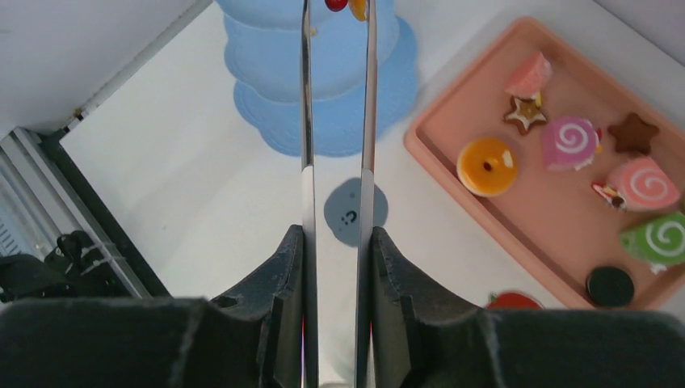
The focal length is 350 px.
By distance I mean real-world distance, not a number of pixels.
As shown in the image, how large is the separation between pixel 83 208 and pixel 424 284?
1.966 ft

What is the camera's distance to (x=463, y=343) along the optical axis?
0.135 ft

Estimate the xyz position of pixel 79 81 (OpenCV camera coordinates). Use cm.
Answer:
(-43.5, -18.4, 56.3)

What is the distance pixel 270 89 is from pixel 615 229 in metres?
0.434

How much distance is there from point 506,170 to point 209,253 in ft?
1.305

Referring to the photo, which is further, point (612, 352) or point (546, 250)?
point (546, 250)

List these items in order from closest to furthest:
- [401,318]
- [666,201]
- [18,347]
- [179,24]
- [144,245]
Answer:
[18,347], [401,318], [666,201], [144,245], [179,24]

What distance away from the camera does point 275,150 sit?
493 mm

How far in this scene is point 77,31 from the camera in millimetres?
509

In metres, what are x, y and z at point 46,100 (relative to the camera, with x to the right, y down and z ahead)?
(-0.479, -0.149, 0.551)

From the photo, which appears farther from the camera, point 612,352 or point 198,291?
point 198,291

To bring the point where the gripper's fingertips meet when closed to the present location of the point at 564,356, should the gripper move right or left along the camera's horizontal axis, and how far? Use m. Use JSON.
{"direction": "right", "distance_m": 0.021}

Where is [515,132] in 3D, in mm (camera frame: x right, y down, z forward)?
(216, -77, 440)

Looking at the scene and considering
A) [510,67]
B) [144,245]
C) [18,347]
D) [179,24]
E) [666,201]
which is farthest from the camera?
[179,24]

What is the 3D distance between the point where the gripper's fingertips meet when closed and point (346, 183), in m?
0.324

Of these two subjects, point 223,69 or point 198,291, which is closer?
point 198,291

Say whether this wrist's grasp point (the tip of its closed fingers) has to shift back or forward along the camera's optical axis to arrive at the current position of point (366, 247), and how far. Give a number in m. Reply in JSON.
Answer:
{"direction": "back", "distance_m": 0.024}

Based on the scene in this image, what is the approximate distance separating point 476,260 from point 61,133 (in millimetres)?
663

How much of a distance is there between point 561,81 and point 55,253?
0.733 metres

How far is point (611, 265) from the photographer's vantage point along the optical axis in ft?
1.318

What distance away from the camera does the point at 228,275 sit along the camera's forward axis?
472 mm

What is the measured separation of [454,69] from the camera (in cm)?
48.0

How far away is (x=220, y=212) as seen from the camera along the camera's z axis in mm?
488

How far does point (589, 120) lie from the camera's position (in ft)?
1.416

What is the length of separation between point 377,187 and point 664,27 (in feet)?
1.339

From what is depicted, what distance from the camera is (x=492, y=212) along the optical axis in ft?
1.396

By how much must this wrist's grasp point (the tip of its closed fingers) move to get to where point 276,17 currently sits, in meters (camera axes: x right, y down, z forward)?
(-0.056, -0.165, 0.141)
